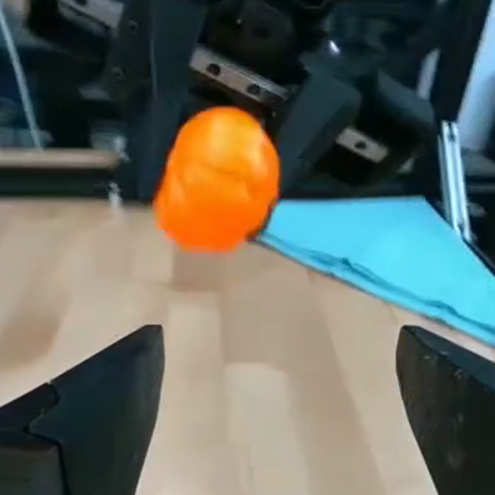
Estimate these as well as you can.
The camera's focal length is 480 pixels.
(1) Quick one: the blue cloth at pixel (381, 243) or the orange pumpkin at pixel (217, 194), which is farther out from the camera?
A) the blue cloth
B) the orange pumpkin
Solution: A) the blue cloth
